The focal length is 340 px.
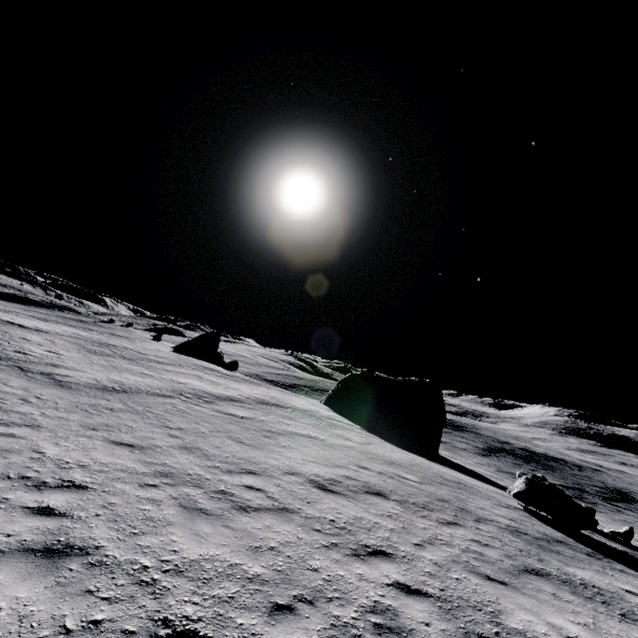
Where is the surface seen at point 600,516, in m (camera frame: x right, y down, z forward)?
(33.92, 23.92, 41.87)

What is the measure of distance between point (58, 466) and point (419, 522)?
843 centimetres

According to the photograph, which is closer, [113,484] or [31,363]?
[113,484]

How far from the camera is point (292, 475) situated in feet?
33.6

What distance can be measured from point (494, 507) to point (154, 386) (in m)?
17.6

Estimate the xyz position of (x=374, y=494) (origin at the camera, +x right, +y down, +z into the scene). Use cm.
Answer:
(168, 529, 1046)

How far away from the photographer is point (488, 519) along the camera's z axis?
10968 millimetres

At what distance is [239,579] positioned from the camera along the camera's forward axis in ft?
16.1

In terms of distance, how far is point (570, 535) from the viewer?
12.1 m

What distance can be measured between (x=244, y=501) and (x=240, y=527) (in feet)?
3.91

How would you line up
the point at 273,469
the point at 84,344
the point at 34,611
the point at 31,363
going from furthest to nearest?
the point at 84,344 > the point at 31,363 > the point at 273,469 > the point at 34,611

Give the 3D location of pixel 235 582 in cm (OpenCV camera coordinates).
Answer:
(-115, 363, 482)

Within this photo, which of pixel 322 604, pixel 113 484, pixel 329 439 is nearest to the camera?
pixel 322 604

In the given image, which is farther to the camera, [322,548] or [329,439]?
[329,439]

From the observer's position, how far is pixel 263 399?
82.3 feet

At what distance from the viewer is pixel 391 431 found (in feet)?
101

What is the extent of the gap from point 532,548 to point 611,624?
3.10 m

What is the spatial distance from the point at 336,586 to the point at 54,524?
4289 millimetres

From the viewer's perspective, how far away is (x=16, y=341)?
2465cm

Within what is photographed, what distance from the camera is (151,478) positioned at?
7663mm

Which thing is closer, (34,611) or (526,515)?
(34,611)

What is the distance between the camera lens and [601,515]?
42.7 m

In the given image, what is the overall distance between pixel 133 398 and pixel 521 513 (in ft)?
54.1
